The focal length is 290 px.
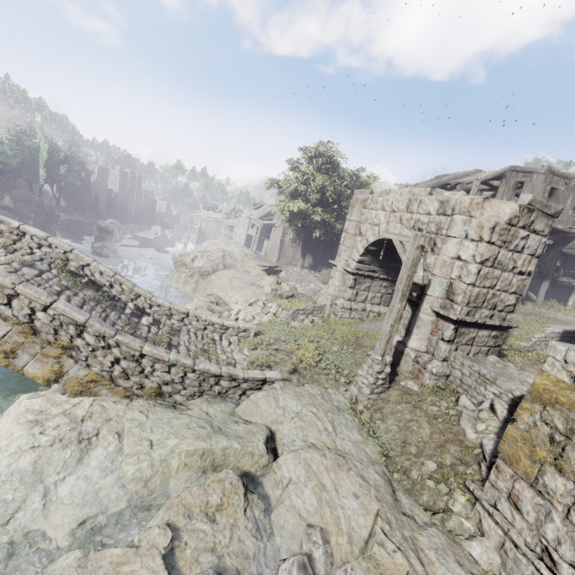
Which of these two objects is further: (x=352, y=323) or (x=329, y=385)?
(x=352, y=323)

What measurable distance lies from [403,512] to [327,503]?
148cm

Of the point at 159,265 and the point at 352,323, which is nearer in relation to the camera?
the point at 352,323

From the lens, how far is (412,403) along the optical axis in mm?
7977

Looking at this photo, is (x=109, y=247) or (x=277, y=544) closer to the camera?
(x=277, y=544)

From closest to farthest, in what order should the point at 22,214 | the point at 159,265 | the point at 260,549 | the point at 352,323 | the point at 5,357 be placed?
1. the point at 260,549
2. the point at 5,357
3. the point at 352,323
4. the point at 159,265
5. the point at 22,214

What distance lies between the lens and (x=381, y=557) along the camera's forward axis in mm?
4625

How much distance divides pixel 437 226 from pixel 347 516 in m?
8.46

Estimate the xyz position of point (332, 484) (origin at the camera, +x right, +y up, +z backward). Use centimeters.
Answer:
(91, -396, -577)

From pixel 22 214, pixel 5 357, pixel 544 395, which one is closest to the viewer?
pixel 544 395

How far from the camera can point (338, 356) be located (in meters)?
10.6

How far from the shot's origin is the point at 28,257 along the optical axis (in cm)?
870

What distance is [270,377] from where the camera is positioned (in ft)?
28.7

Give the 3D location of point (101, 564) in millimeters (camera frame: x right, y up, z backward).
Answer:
(-2720, -4063, -4215)

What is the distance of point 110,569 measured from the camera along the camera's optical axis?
4207mm

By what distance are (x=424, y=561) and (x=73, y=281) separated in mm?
10974

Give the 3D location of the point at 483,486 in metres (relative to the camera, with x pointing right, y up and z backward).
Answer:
(3.62, -3.67, -5.31)

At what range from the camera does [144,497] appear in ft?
18.2

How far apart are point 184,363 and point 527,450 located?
7.36 m

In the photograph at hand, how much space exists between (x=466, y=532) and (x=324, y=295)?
1056 cm

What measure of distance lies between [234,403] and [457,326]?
7.13 m

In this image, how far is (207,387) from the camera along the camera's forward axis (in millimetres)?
8250

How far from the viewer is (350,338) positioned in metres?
11.8
